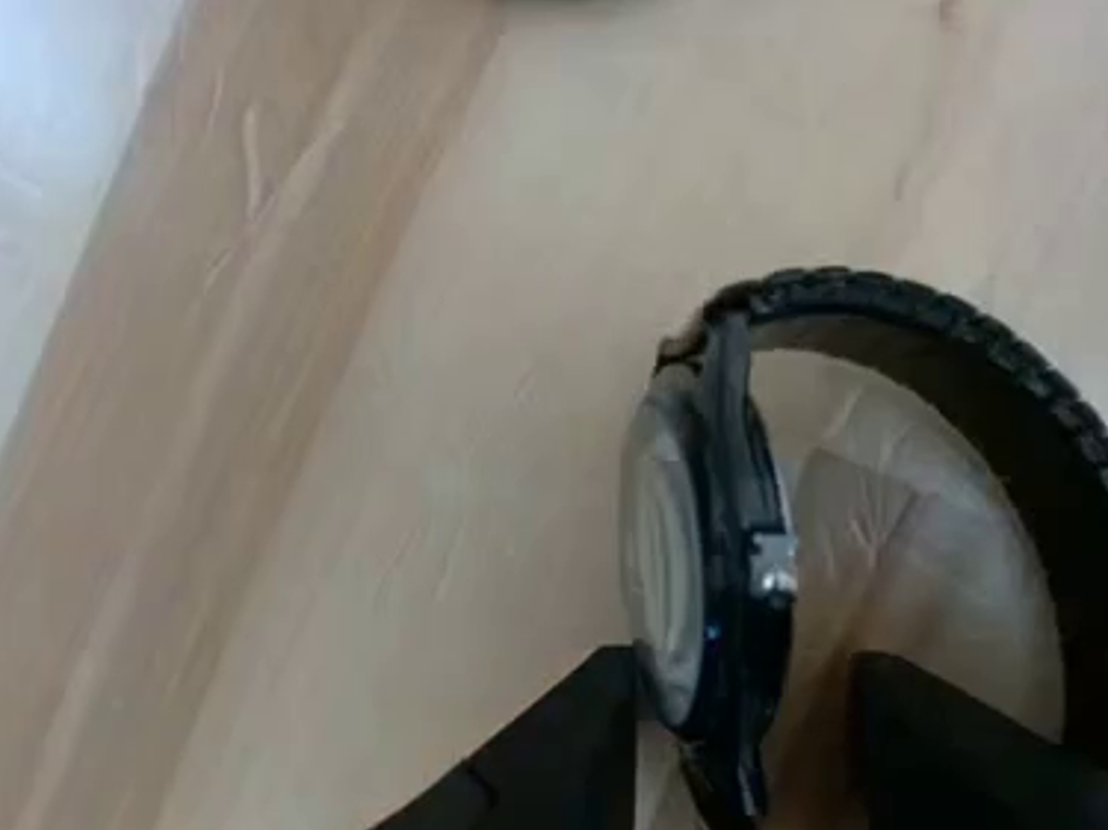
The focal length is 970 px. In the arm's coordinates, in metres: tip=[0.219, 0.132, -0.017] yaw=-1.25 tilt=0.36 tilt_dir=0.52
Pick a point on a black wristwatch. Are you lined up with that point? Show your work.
Black wristwatch: pixel (896, 627)
Where the gripper would land: (751, 689)
Gap right in the picture ≈ 0.016 m
Gap up in the picture ≈ 0.007 m
Picture right, in the arm's axes = (cos(yaw), sin(yaw)) = (cos(-1.25), sin(-1.25)) = (0.315, -0.949)
Picture up, in the arm's axes = (-sin(yaw), cos(yaw)) = (0.949, 0.315)
Move = gap right · picture right + gap up · picture up = 0.016 · (0.315, -0.949) + 0.007 · (0.949, 0.315) = (0.012, -0.013) m
Target = tip + move = (0.219, 0.132) + (0.012, -0.013) = (0.231, 0.119) m
Length of the move = √(0.012² + (-0.013)²) = 0.018 m
Lined up (within 0.02 m)? 0.018 < 0.02, so yes
